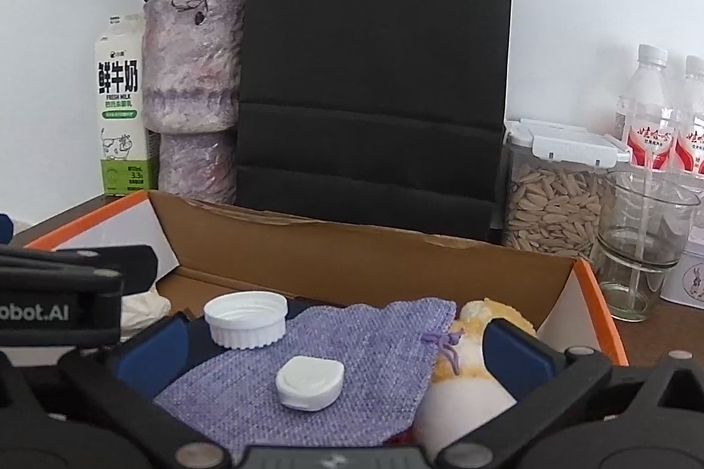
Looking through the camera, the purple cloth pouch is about 182 millimetres away.
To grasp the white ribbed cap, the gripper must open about 38 millimetres.
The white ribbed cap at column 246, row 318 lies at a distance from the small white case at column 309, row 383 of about 49 millimetres.
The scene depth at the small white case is 177 millimetres.
